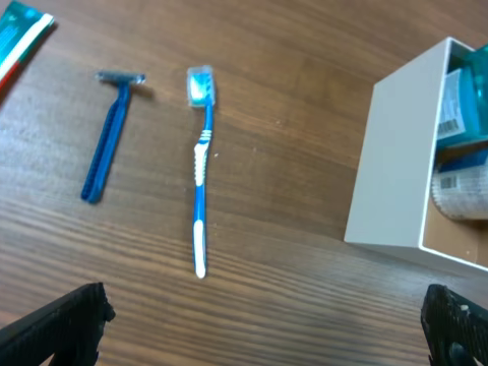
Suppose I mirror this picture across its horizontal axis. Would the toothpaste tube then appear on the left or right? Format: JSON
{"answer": "left"}
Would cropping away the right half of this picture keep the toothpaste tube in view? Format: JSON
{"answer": "yes"}
